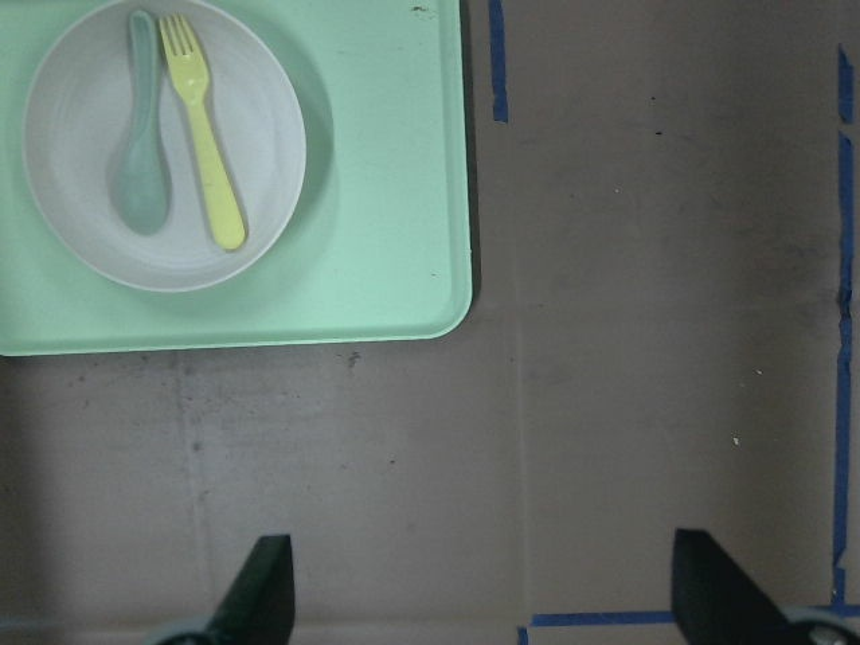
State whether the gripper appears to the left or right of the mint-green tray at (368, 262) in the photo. Right.
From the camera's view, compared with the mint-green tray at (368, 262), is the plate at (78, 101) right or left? Left.
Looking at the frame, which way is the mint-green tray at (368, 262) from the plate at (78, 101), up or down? Down.
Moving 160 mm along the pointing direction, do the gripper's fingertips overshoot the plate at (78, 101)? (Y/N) N.
